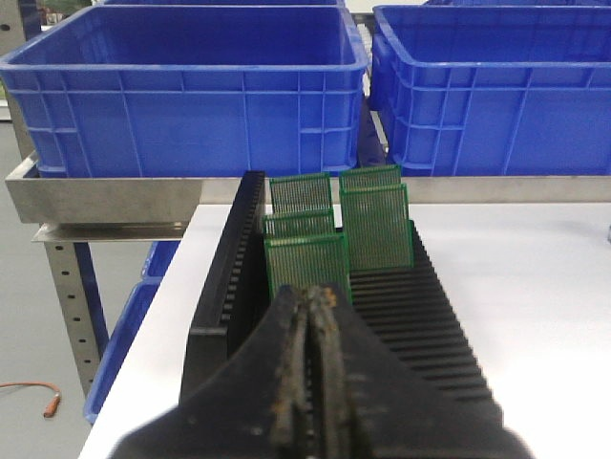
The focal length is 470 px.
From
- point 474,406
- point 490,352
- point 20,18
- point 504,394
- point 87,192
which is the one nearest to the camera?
point 474,406

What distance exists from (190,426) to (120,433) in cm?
28.7

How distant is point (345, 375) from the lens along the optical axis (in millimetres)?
76

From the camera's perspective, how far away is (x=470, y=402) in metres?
0.283

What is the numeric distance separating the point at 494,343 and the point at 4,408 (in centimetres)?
135.3

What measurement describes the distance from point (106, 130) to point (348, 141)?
11.64 inches

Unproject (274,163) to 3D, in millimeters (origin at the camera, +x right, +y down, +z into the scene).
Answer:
(-41, -57, 603)

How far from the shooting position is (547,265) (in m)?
0.484

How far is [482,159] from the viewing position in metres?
0.604

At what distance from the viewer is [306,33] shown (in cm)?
80.3

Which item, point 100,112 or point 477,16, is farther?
point 477,16

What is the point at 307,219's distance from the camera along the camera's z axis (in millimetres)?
384

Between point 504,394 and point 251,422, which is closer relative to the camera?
point 251,422

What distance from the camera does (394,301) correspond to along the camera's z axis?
37.5 centimetres

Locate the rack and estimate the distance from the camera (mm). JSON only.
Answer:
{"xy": [419, 316], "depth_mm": 355}

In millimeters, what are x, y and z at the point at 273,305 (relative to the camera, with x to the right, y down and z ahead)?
(-8, 23, 111)

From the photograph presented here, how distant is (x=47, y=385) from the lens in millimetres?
1316

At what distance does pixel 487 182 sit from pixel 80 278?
0.668 metres
